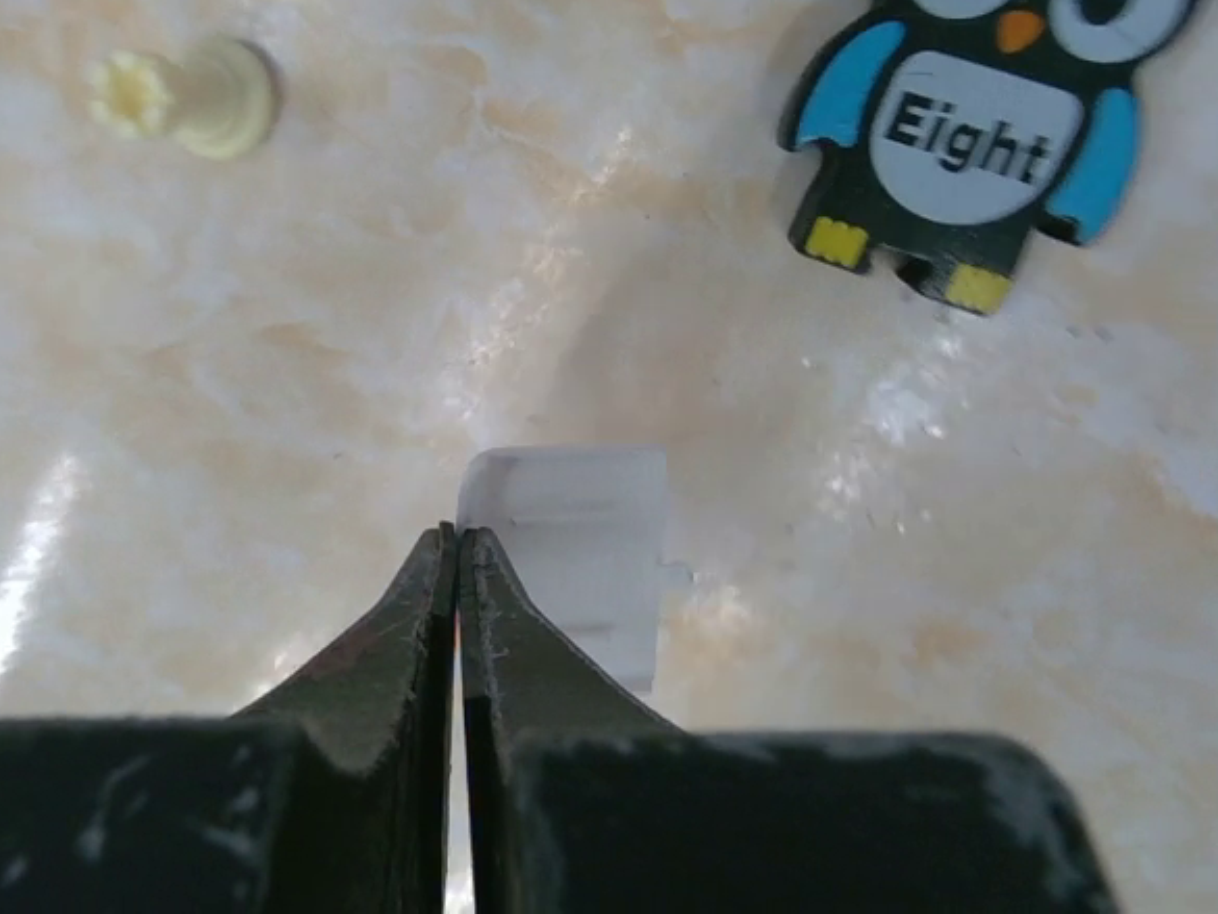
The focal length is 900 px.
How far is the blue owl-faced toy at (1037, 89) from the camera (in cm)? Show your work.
Physical span ≈ 4.6 cm
Opposite edges: (869, 13), (1136, 134)
Span in pixels = sqrt((1136 - 869)^2 + (134 - 13)^2) = 293 px
Distance = focal length * physical span / span in pixels = 900 * 4.6 / 293 = 14.1 cm
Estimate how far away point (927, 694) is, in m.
0.198
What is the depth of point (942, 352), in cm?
17.5
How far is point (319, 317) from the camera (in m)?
0.203
